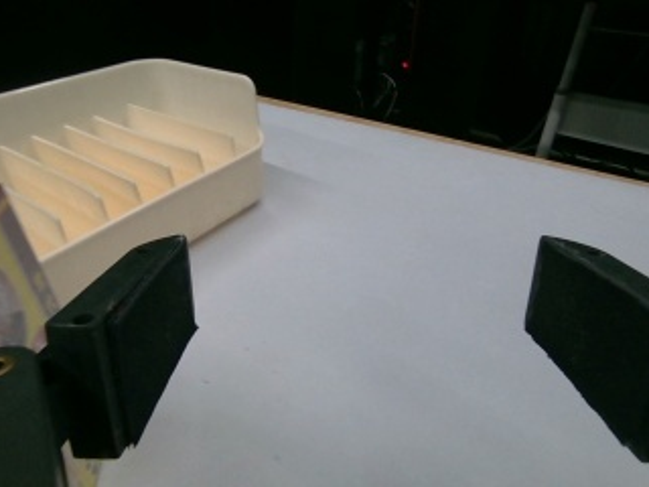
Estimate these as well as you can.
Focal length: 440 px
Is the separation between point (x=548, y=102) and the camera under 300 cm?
yep
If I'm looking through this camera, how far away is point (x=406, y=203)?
35.3 cm
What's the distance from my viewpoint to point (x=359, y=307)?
26.0 cm
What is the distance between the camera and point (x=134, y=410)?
7.1 cm
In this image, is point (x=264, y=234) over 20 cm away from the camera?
yep
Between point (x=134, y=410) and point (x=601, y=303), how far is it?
8.3 cm
